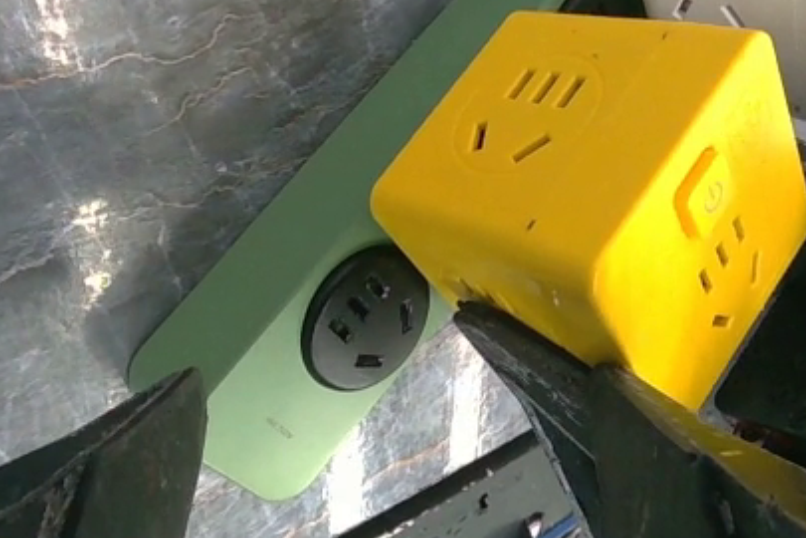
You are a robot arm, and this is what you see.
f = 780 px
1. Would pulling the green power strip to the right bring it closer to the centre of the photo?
yes
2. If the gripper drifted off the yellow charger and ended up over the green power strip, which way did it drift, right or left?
left
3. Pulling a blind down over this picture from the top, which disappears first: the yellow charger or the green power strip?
the yellow charger
